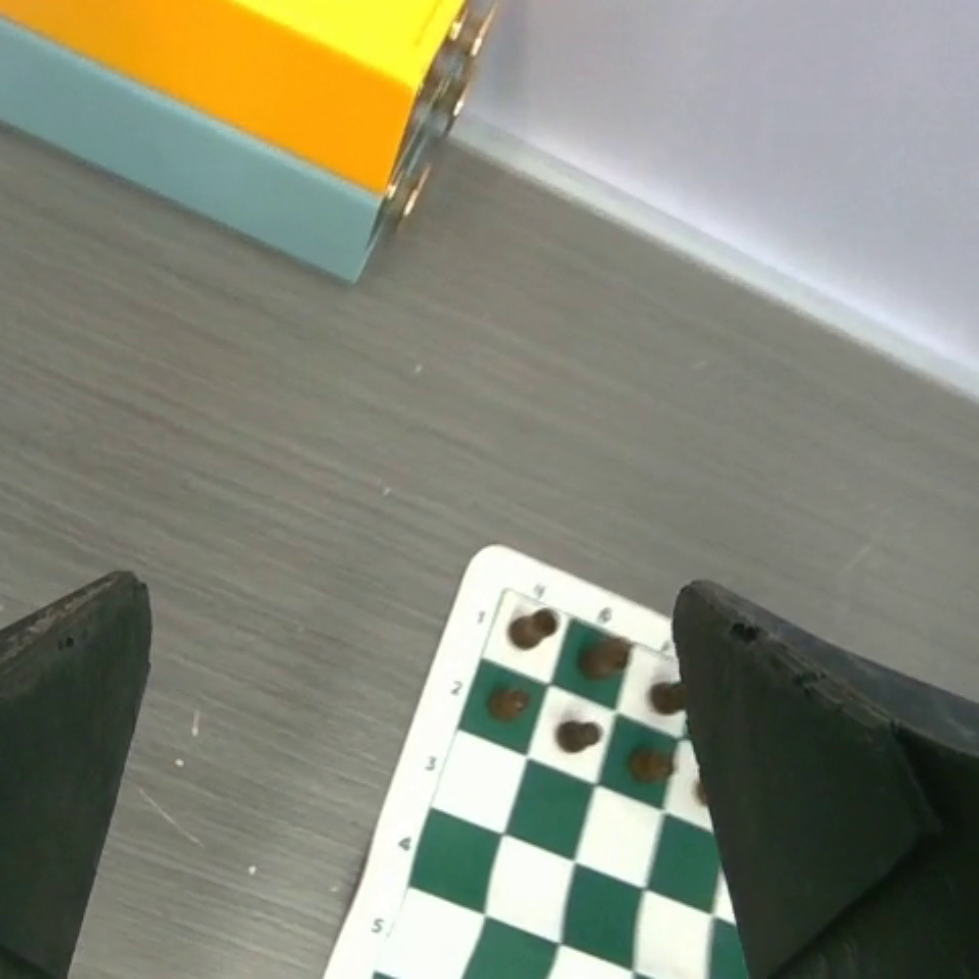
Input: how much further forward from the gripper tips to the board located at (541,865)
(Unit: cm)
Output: 5 cm
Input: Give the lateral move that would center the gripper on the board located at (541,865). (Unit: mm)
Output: right: 57 mm
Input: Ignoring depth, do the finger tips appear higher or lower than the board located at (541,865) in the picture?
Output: higher
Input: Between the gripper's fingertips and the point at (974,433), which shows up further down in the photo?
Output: the gripper's fingertips
